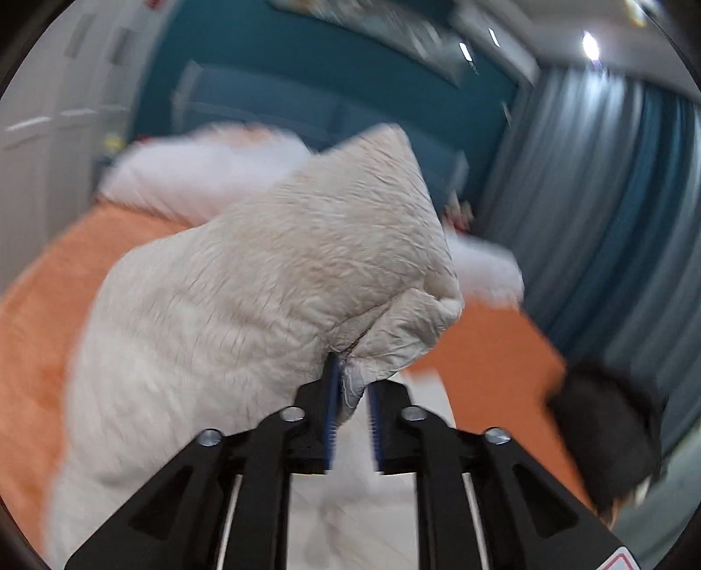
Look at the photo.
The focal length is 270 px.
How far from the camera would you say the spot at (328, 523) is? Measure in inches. Around 7.9 in.
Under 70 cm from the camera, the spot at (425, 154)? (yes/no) No.
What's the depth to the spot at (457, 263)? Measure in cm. Around 88.3 cm.
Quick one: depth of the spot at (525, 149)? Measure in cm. Around 152.7 cm.
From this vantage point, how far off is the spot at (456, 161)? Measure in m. Around 1.679 m.
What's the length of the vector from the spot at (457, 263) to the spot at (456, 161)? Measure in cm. Around 122.3 cm.
